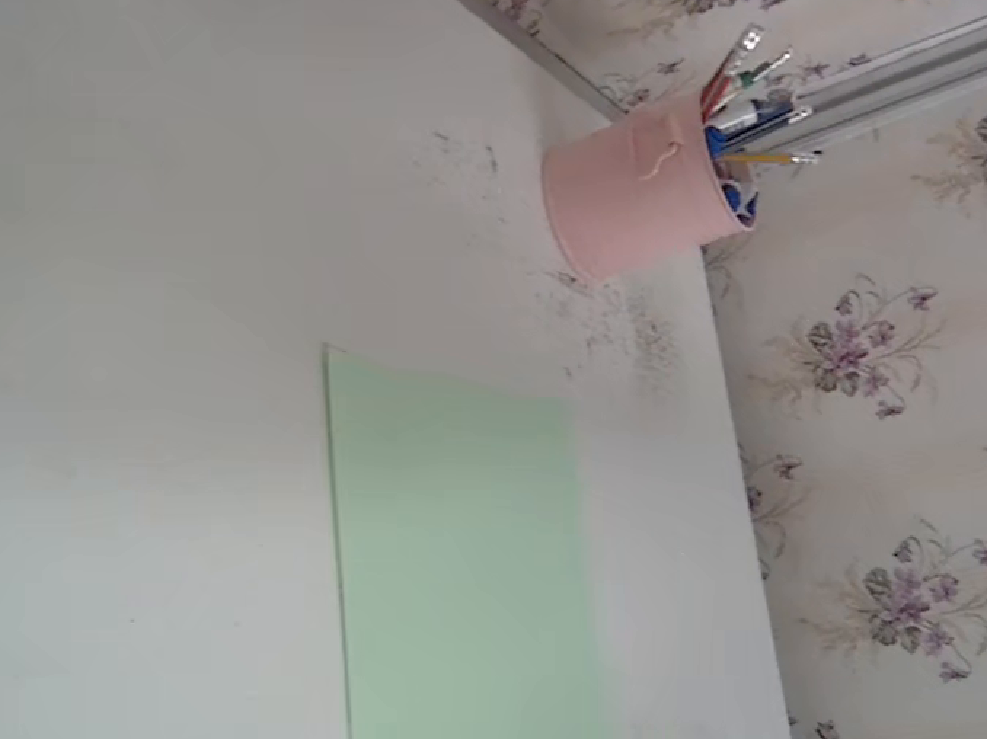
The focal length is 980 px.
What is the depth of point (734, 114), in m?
0.649
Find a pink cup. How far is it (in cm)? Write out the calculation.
Pixel: (635, 202)
Endpoints: (552, 229), (710, 161)
Apparent span = √((710 - 552)² + (229 - 161)²) = 172 px
Physical span ≈ 11.2 cm
Distance = focal length · physical span / apparent span = 980 · 11.2 / 172 = 63.8 cm
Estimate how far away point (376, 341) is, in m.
0.448
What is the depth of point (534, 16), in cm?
72.4
